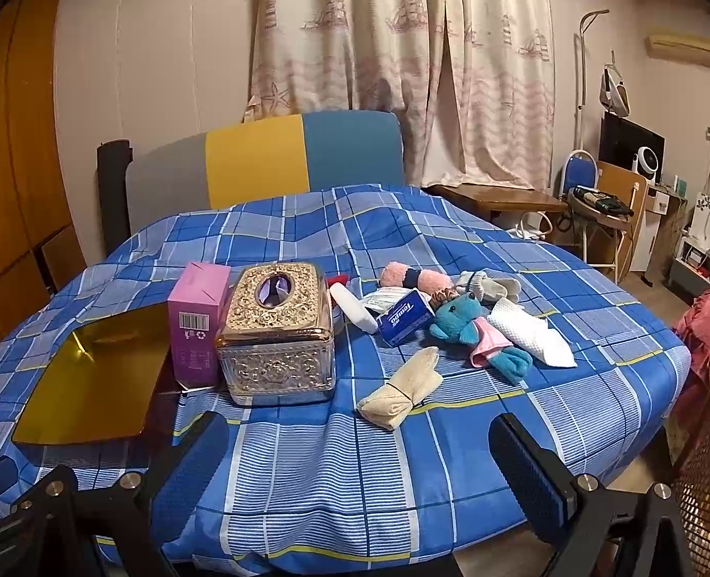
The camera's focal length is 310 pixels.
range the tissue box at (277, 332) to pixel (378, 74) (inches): 49.0
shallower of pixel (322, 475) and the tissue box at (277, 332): pixel (322, 475)
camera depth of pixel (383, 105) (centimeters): 118.4
